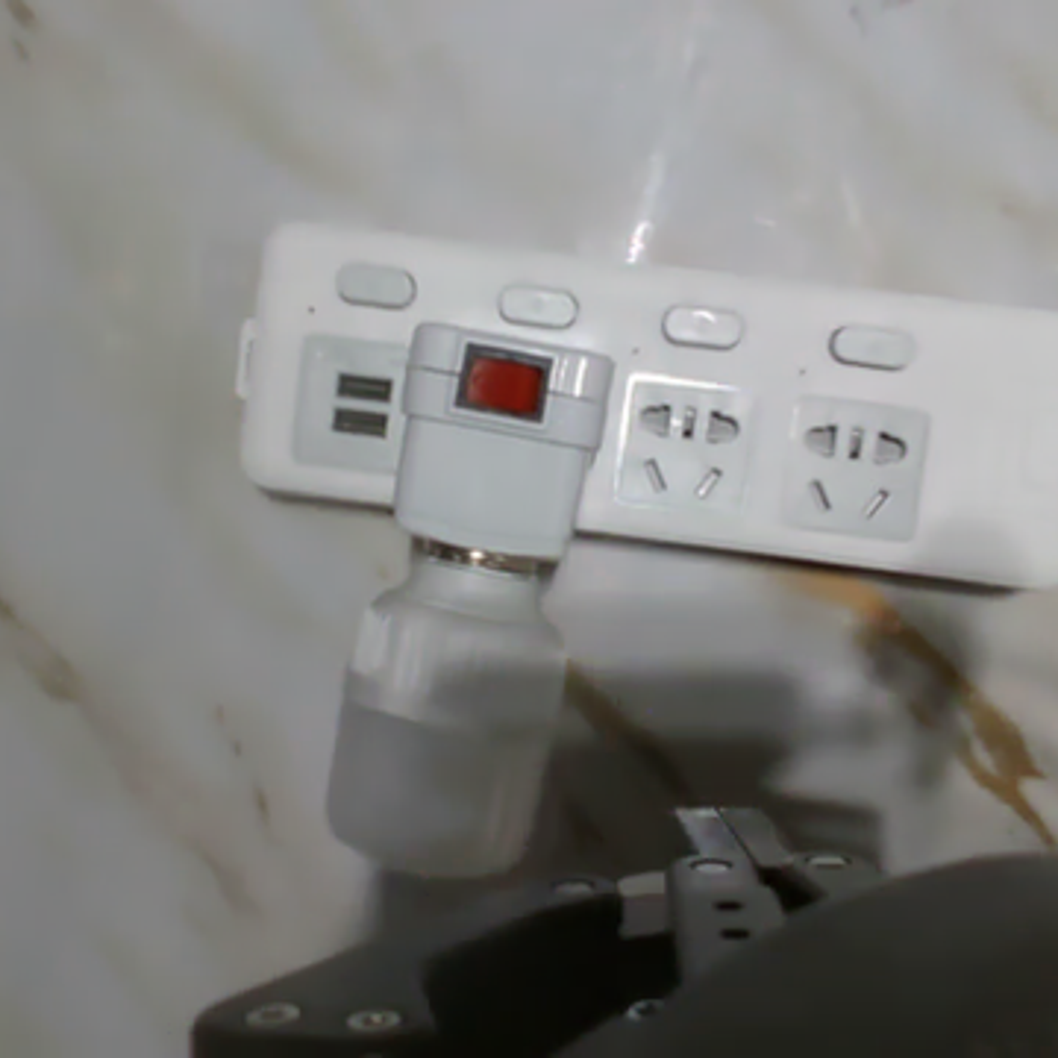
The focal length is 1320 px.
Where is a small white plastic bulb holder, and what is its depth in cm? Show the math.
Location: (459, 659)
Edges: (420, 871), (518, 342)
Apparent size = sqrt((518 - 420)^2 + (871 - 342)^2) = 538 px
Real size: about 11.7 cm
Depth = focal length * real size / apparent size = 1320 * 11.7 / 538 = 28.7 cm
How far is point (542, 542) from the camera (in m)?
0.280
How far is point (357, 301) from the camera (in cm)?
33.7
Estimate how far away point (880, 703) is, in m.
0.366
